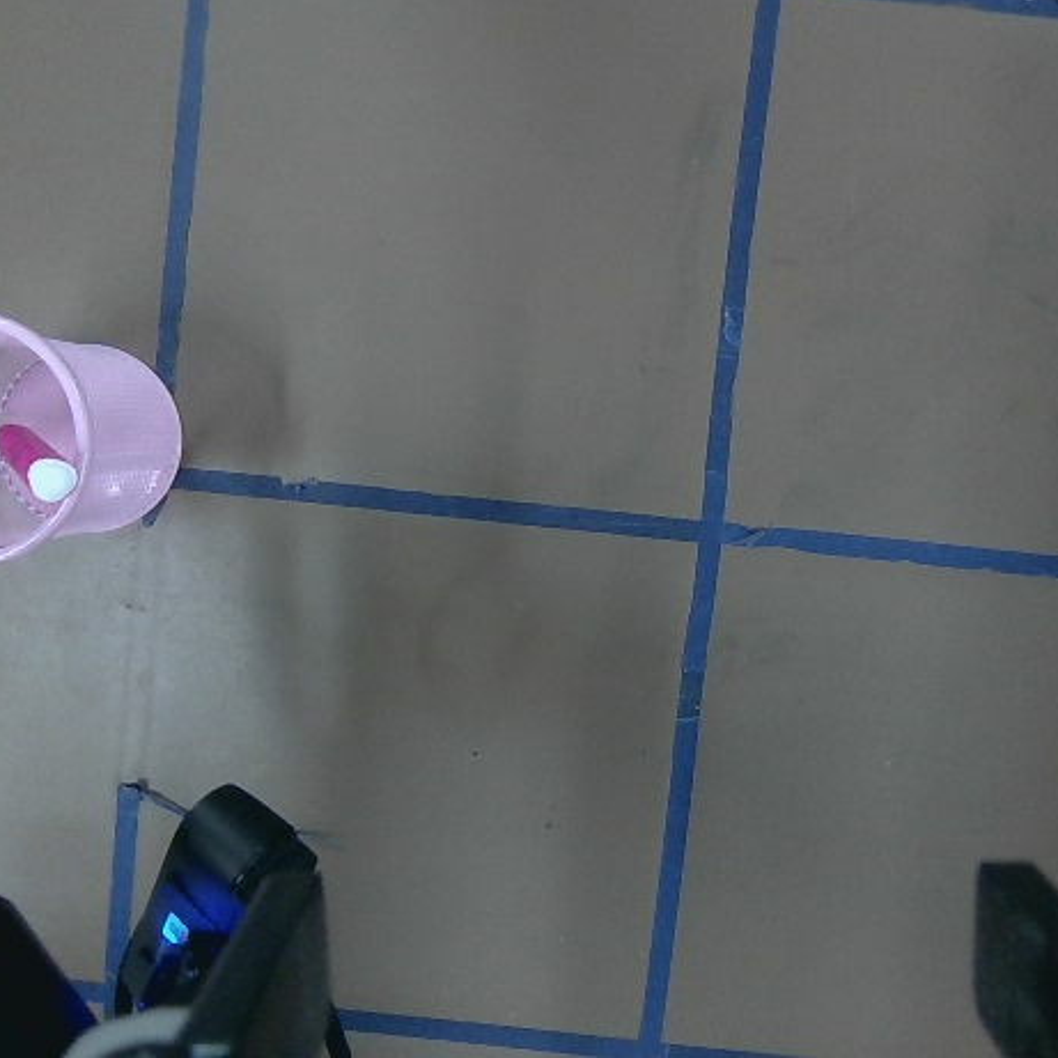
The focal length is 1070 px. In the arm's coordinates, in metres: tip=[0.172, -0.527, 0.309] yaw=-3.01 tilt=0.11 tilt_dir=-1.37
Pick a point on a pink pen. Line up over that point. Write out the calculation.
Pink pen: pixel (51, 478)
Spot straight below the gripper: (601, 636)
Offset right in the picture ≈ -0.185 m
Offset up in the picture ≈ 0.072 m
Picture right, in the arm's axes = (cos(yaw), sin(yaw)) = (cos(-3.01), sin(-3.01)) = (-0.991, -0.131)
Picture up, in the arm's axes = (-sin(yaw), cos(yaw)) = (0.131, -0.991)
Move = offset right * picture right + offset up * picture up = -0.185 * (-0.991, -0.131) + 0.072 * (0.131, -0.991) = (0.193, -0.047) m
Target = tip + move = (0.172, -0.527) + (0.193, -0.047) = (0.365, -0.574) m
Length of the move = sqrt(0.193^2 + (-0.047)^2) = 0.199 m
Lined up to begin with (within 0.02 m)? 0.199 >= 0.02, so no
